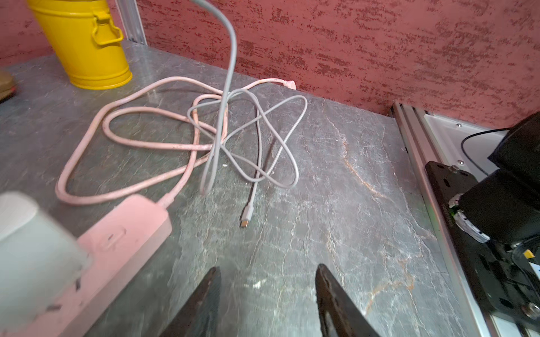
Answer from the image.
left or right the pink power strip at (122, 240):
Left
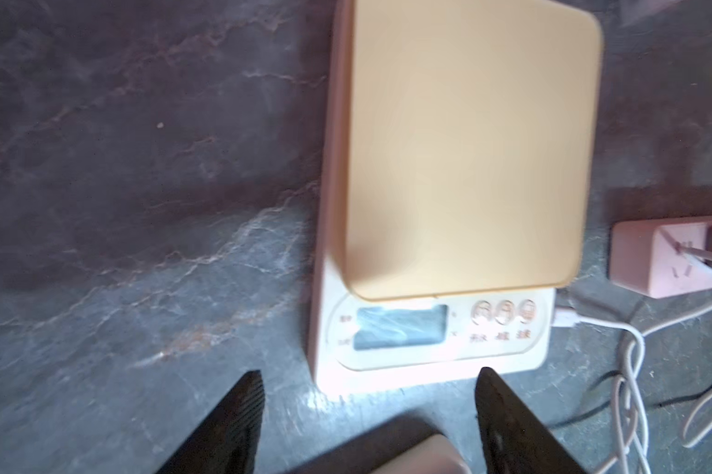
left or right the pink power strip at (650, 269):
Right
